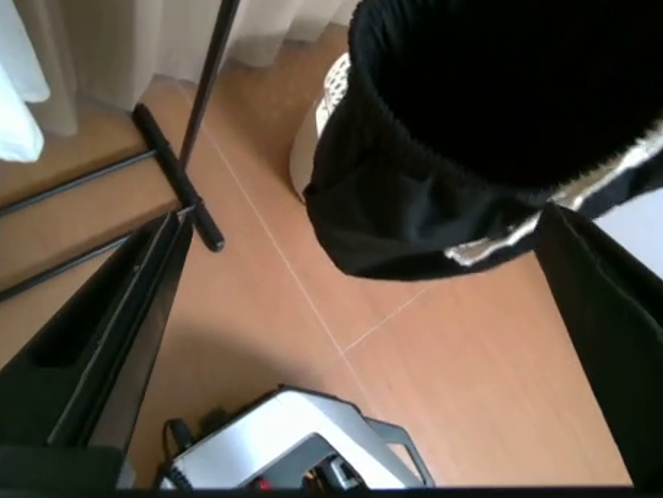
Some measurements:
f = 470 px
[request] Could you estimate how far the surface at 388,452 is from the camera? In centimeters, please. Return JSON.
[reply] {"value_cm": 93.0}
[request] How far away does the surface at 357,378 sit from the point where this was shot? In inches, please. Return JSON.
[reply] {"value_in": 47.4}
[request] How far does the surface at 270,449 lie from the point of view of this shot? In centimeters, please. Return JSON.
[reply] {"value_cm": 83.8}
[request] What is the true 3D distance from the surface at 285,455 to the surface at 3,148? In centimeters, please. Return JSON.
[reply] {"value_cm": 66.6}
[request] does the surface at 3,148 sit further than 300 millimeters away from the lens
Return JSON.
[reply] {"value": true}
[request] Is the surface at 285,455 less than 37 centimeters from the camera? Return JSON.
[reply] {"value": false}
